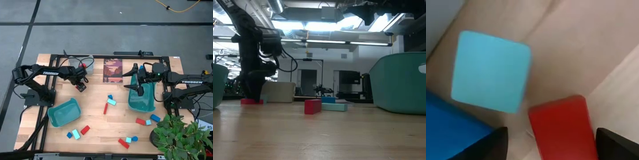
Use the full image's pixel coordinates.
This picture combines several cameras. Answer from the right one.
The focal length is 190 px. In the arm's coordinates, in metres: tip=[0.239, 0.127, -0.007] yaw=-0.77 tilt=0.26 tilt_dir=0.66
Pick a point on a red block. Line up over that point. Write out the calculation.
Red block: at (566, 149)
Where the gripper would land: (550, 138)
Offset right in the picture ≈ 0.007 m
Offset up in the picture ≈ -0.004 m
Picture right, in the arm's axes = (cos(yaw), sin(yaw)) = (cos(-0.77), sin(-0.77)) = (0.718, -0.696)
Picture up, in the arm's axes = (-sin(yaw), cos(yaw)) = (0.696, 0.718)
Move = offset right × picture right + offset up × picture up = 0.007 × (0.718, -0.696) + (-0.004) × (0.696, 0.718) = (0.002, -0.008) m
Target = tip + move = (0.239, 0.127) + (0.002, -0.008) = (0.241, 0.119) m
Length of the move = √(0.002² + (-0.008)²) = 0.008 m
Already lined up (within 0.02 m)? 0.008 < 0.02, so yes
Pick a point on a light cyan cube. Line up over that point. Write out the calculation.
Light cyan cube: at (491, 70)
Where the gripper would land: (550, 138)
Offset right in the picture ≈ -0.028 m
Offset up in the picture ≈ 0.037 m
Picture right, in the arm's axes = (cos(yaw), sin(yaw)) = (cos(-0.77), sin(-0.77)) = (0.718, -0.696)
Picture up, in the arm's axes = (-sin(yaw), cos(yaw)) = (0.696, 0.718)
Move = offset right × picture right + offset up × picture up = -0.028 × (0.718, -0.696) + 0.037 × (0.696, 0.718) = (0.006, 0.046) m
Target = tip + move = (0.239, 0.127) + (0.006, 0.046) = (0.245, 0.173) m
Length of the move = √(0.006² + 0.046²) = 0.046 m
Already lined up (within 0.02 m)? 0.046 ≥ 0.02, so no
